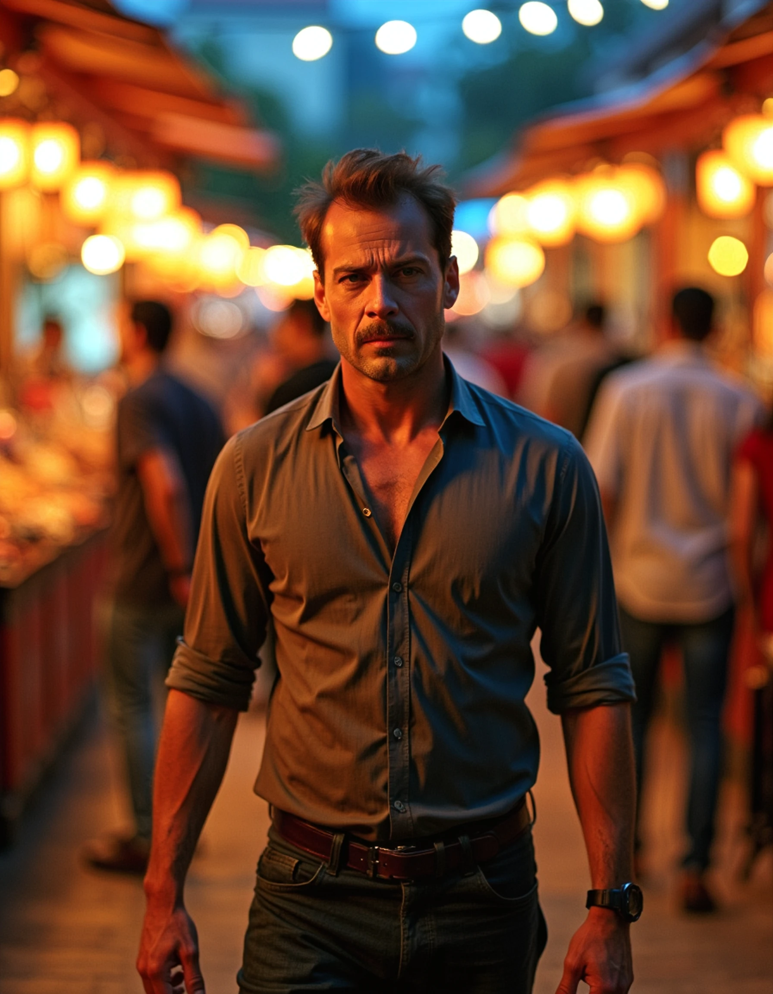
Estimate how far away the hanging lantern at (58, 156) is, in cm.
753.9
